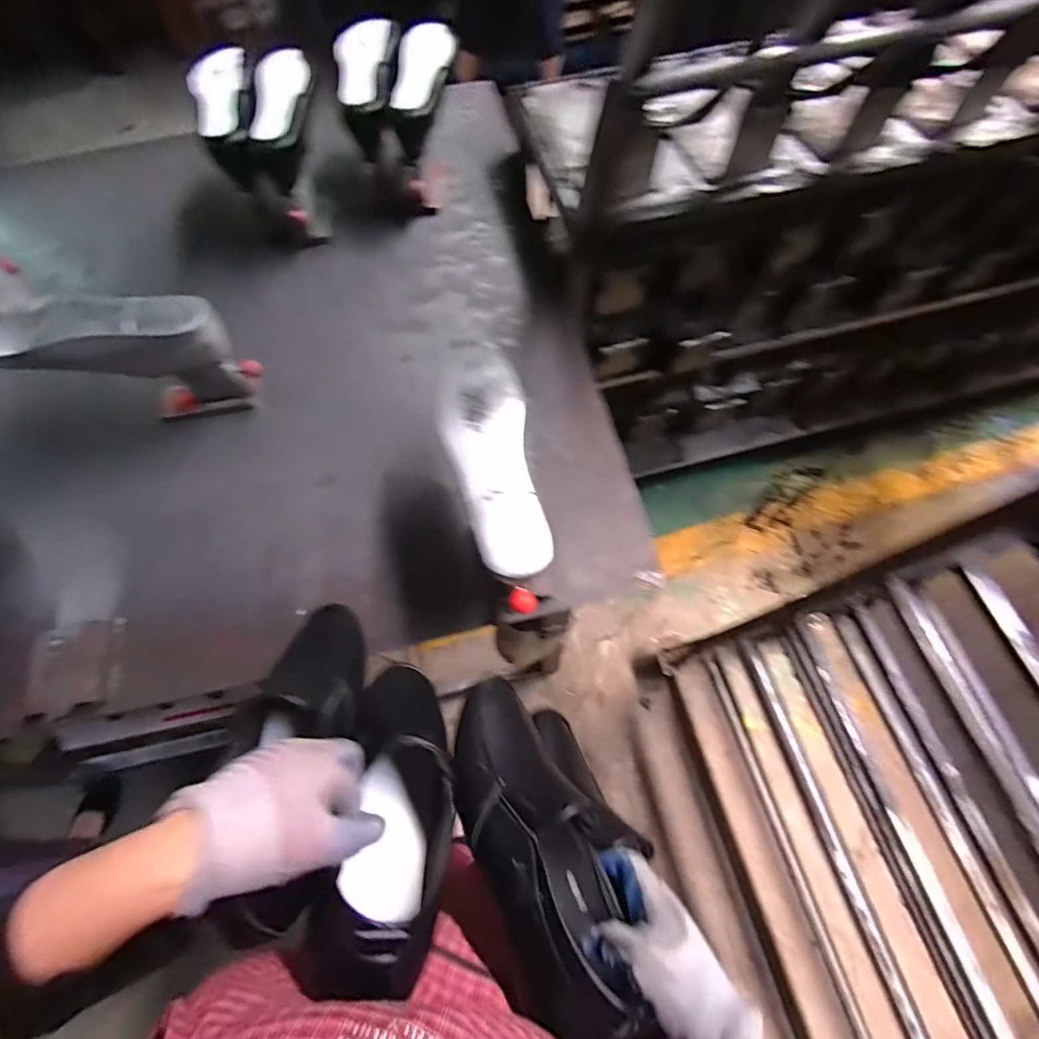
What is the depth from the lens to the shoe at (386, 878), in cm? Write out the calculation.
Edges: (415, 667), (339, 999)
Actual size parallel to the image plane ≈ 27.9 cm
Apparent size = √((415 - 339)² + (999 - 667)²) = 341 px
Focal length ≈ 510 px
Distance = focal length · actual size / apparent size = 510 · 27.9 / 341 = 41.7 cm
